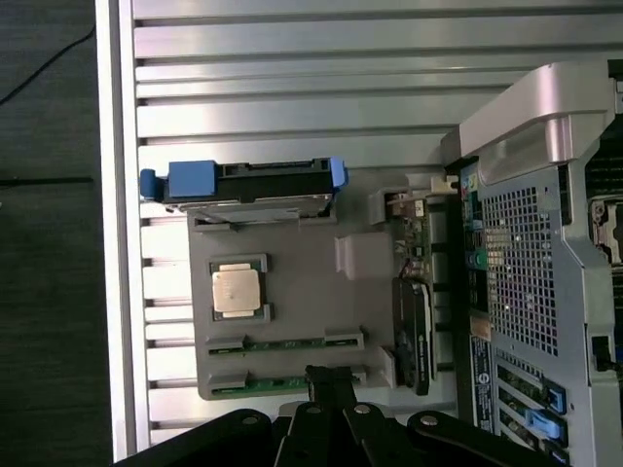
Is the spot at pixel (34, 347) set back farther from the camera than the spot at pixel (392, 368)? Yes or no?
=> yes
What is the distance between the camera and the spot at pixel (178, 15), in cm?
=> 38.2
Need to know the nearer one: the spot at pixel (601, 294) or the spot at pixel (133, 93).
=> spot at pixel (601, 294)
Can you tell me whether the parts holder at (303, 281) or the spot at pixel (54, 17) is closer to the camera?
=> parts holder at (303, 281)
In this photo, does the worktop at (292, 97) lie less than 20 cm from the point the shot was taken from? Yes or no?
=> no
